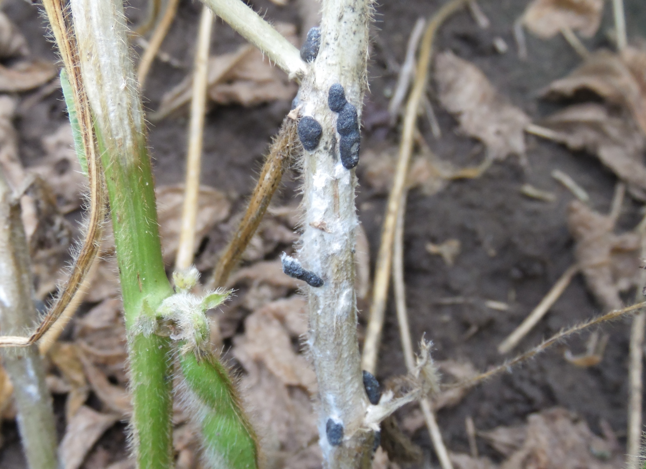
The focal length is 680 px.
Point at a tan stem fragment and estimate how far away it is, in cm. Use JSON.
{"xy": [194, 143], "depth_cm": 14.5}
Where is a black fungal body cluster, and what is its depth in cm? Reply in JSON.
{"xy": [345, 126], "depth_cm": 8.6}
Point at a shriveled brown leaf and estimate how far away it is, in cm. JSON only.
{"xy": [236, 79], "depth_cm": 16.2}
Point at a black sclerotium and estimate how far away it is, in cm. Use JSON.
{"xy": [300, 271], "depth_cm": 9.1}
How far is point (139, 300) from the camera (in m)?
0.092
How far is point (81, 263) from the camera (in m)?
0.092
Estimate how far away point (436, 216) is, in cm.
15.9
